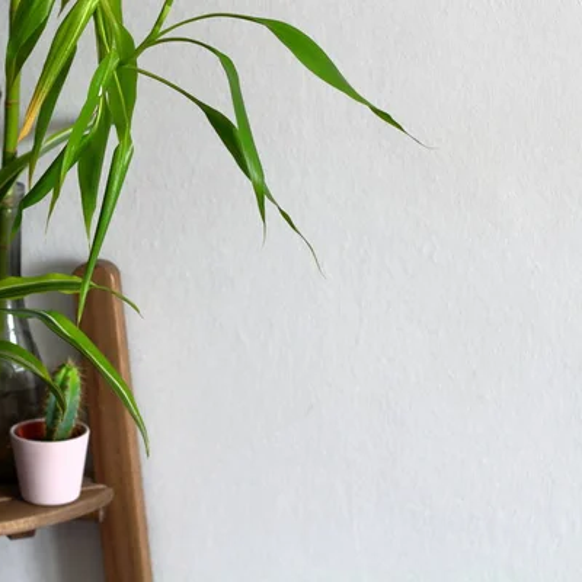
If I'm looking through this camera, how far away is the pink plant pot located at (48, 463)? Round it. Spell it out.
One hundred twenty-two centimetres.
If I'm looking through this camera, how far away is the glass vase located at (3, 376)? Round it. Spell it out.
One hundred twenty-eight centimetres.
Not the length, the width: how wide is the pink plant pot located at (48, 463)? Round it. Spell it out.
Eight centimetres.
